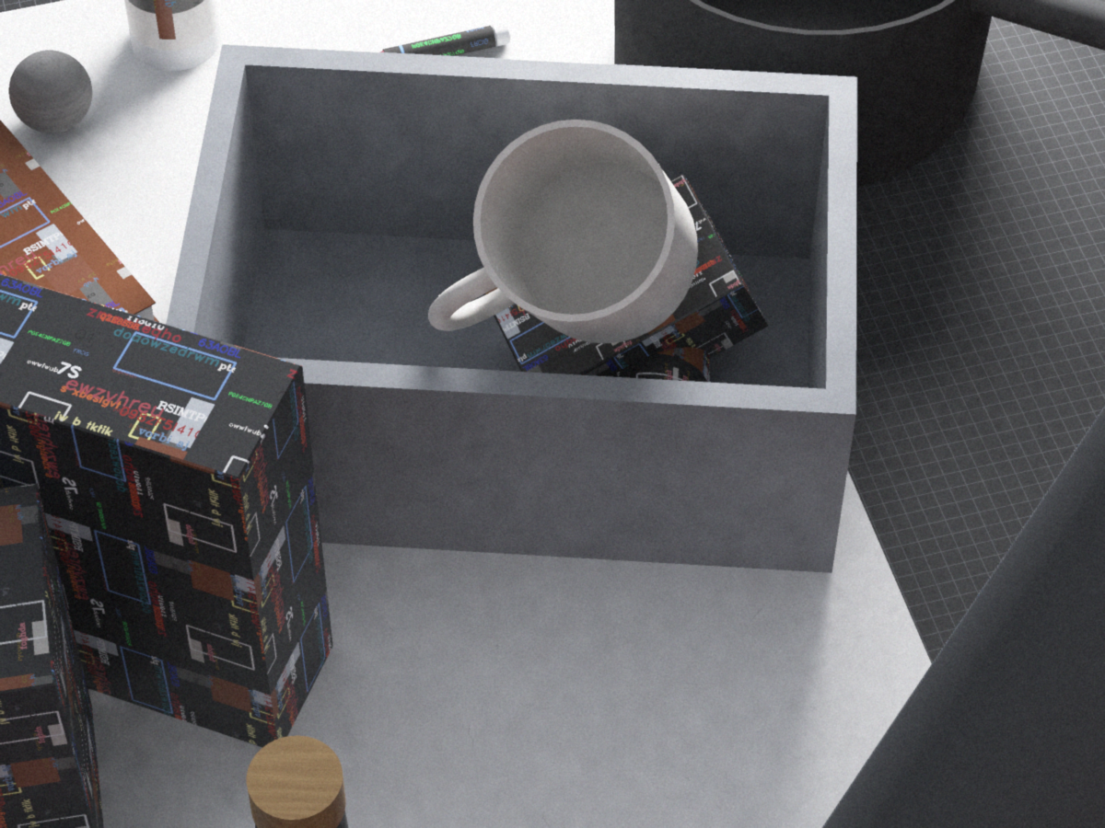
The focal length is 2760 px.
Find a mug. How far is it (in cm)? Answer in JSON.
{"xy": [576, 236], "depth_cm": 125.9}
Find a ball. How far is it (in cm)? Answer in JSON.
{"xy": [50, 91], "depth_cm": 140.0}
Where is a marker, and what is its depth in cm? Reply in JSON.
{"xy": [458, 41], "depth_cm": 145.9}
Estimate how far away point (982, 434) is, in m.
1.32
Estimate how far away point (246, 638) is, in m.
1.14
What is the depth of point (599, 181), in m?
1.26
